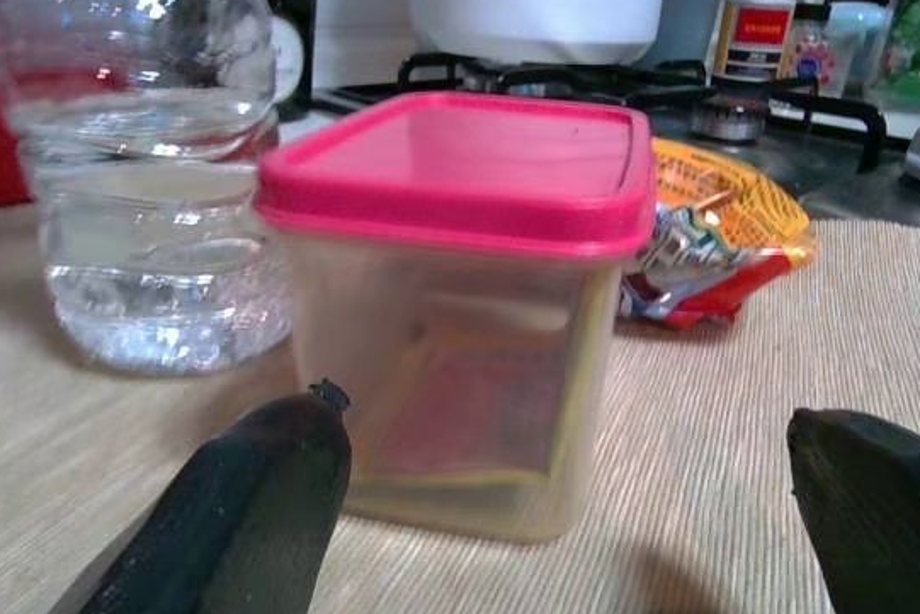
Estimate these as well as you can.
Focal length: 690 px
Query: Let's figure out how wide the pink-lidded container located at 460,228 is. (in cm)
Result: About 5.3 cm across.
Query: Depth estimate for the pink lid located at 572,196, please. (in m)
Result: Roughly 0.102 m.
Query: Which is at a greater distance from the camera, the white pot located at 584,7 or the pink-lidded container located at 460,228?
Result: My answer is the white pot.
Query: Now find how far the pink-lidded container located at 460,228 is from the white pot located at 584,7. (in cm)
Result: My estimate is 40.9 cm.
